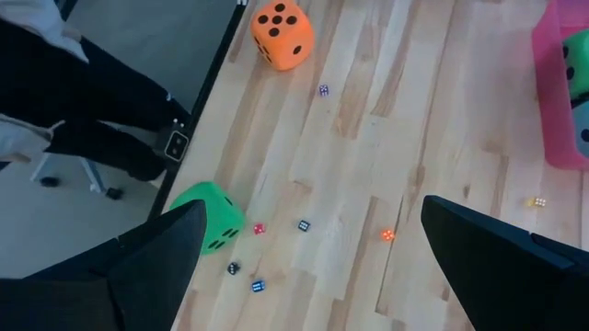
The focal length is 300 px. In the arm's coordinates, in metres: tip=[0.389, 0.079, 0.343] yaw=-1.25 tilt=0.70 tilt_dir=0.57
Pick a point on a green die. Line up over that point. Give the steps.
Green die: at (225, 217)
Spot straight below the gripper: (348, 250)
Gap right in the picture ≈ -0.166 m
Gap up in the picture ≈ 0.043 m
Picture right, in the arm's axes = (cos(yaw), sin(yaw)) = (cos(-1.25), sin(-1.25)) = (0.315, -0.949)
Picture up, in the arm's axes = (-sin(yaw), cos(yaw)) = (0.949, 0.315)
Move = gap right × picture right + gap up × picture up = -0.166 × (0.315, -0.949) + 0.043 × (0.949, 0.315) = (-0.011, 0.171) m
Target = tip + move = (0.389, 0.079) + (-0.011, 0.171) = (0.378, 0.250) m
Distance to move = √((-0.011)² + 0.171²) = 0.171 m
Already lined up (within 0.02 m)? 0.171 ≥ 0.02, so no
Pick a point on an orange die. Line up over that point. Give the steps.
Orange die: at (281, 27)
Spot straight below the gripper: (348, 250)
Gap right in the picture ≈ -0.082 m
Gap up in the picture ≈ 0.328 m
Picture right, in the arm's axes = (cos(yaw), sin(yaw)) = (cos(-1.25), sin(-1.25)) = (0.315, -0.949)
Picture up, in the arm's axes = (-sin(yaw), cos(yaw)) = (0.949, 0.315)
Move = gap right × picture right + gap up × picture up = -0.082 × (0.315, -0.949) + 0.328 × (0.949, 0.315) = (0.285, 0.181) m
Target = tip + move = (0.389, 0.079) + (0.285, 0.181) = (0.674, 0.260) m
Distance to move = √(0.285² + 0.181²) = 0.338 m
Already lined up (within 0.02 m)? 0.338 ≥ 0.02, so no
